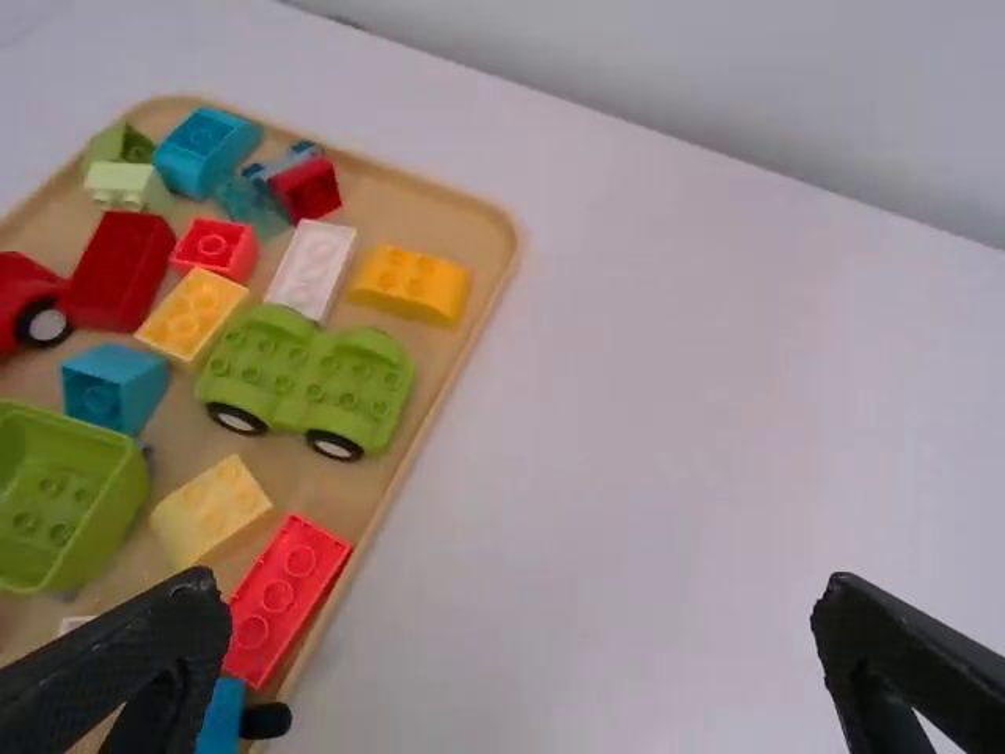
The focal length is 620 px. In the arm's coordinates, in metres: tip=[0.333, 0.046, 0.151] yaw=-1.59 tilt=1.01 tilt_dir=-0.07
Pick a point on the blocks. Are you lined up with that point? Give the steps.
Blocks: at (289, 591)
Going straight down, the gripper lands at: (483, 698)
Offset right in the picture ≈ -0.083 m
Offset up in the picture ≈ 0.039 m
Picture right, in the arm's axes = (cos(yaw), sin(yaw)) = (cos(-1.59), sin(-1.59)) = (-0.019, -1.000)
Picture up, in the arm's axes = (-sin(yaw), cos(yaw)) = (1.000, -0.019)
Move = offset right × picture right + offset up × picture up = -0.083 × (-0.019, -1.000) + 0.039 × (1.000, -0.019) = (0.041, 0.082) m
New position = tip + move = (0.333, 0.046) + (0.041, 0.082) = (0.374, 0.128) m
Length of the move = √(0.041² + 0.082²) = 0.092 m
Lined up (within 0.02 m)? 0.092 ≥ 0.02, so no
